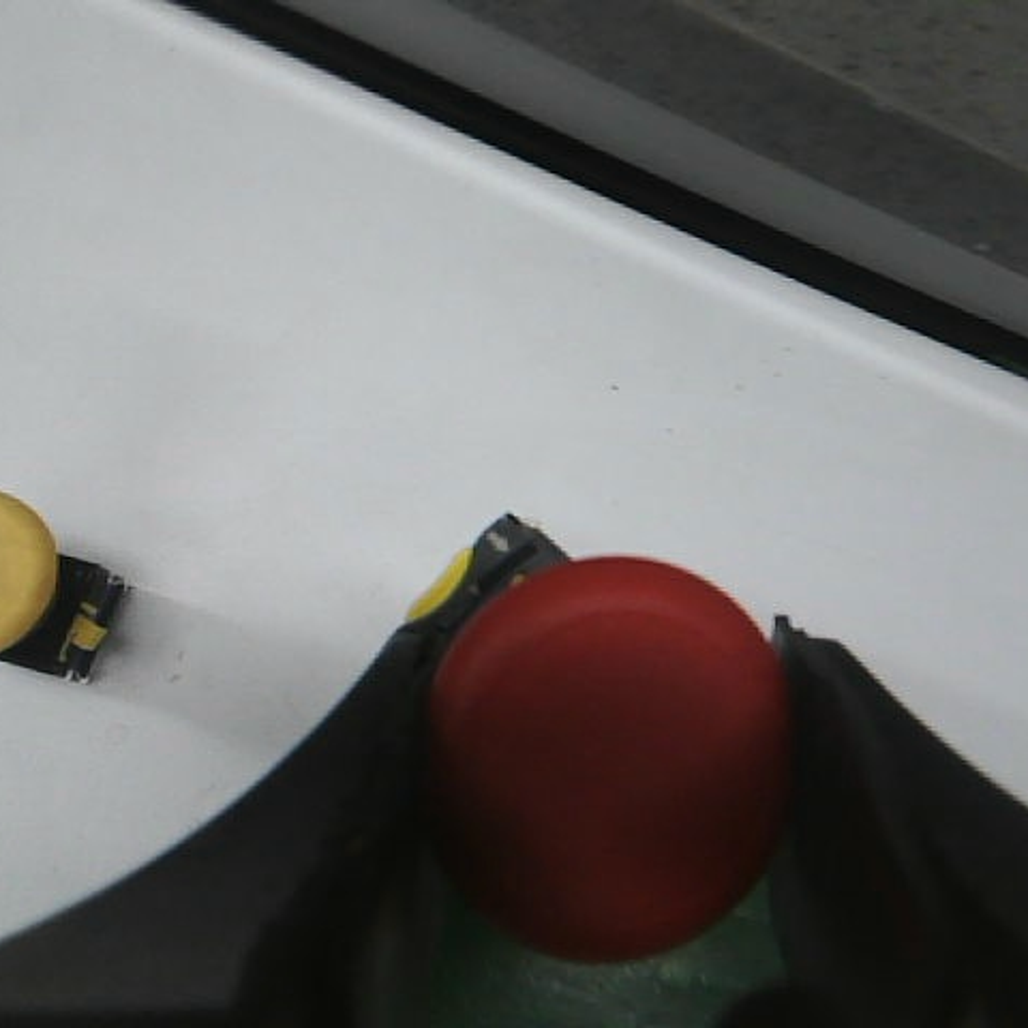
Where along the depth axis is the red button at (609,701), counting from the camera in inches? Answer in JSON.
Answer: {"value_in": 4.1}
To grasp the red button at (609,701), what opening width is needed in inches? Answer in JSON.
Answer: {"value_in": 1.4}
